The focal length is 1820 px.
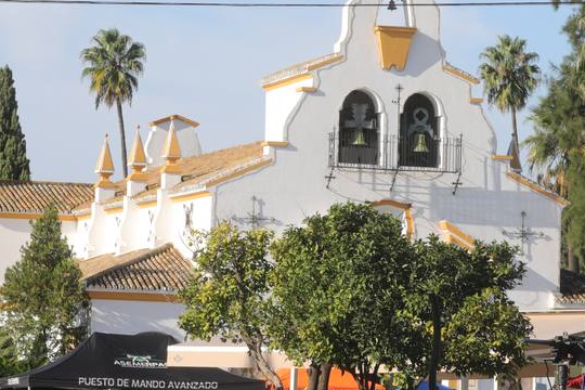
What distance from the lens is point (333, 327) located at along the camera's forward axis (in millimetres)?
41094

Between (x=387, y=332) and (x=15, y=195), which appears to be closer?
(x=387, y=332)

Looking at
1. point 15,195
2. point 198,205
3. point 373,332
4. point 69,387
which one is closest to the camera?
point 69,387

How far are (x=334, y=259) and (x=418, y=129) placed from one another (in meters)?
18.7

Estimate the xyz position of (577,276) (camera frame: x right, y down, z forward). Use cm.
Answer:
(1008, 289, 6385)

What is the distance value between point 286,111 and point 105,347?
95.3 ft

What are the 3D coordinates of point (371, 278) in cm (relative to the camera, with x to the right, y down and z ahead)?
(180, 193, 4180)

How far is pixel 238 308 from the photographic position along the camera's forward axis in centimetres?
4520

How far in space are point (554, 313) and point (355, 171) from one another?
11375 mm

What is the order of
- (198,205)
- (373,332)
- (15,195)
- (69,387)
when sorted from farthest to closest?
(15,195) > (198,205) > (373,332) > (69,387)

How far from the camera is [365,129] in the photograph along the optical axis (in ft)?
198

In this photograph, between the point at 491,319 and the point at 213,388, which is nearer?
the point at 213,388

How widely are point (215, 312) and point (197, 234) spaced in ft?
28.2

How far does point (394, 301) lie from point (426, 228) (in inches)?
729

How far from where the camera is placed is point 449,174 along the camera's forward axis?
197 ft

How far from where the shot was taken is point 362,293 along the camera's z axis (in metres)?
41.2

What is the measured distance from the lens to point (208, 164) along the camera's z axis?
66586mm

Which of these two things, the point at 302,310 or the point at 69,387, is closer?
the point at 69,387

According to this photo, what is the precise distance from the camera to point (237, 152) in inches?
2579

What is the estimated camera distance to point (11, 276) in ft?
179

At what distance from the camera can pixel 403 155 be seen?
6054 cm

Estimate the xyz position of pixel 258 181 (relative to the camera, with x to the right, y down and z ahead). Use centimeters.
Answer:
(-108, -43, 5851)

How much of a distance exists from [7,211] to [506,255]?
101 feet
